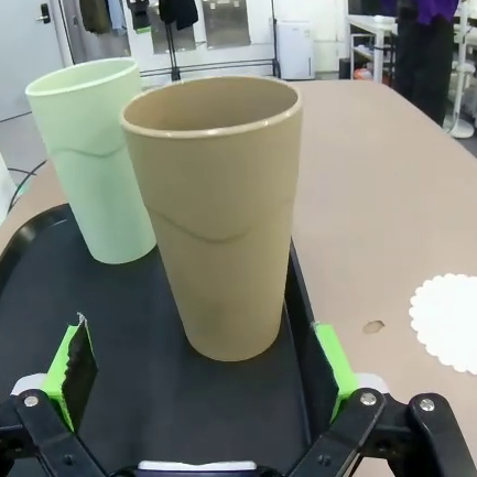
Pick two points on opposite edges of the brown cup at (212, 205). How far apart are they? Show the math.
Physical size ≈ 16.8 cm
Edge pixels: (212, 78), (212, 358)
Size in the image = 358 - 78 = 280 px
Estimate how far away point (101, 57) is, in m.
3.62
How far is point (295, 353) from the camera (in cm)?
24.0
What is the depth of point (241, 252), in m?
0.18
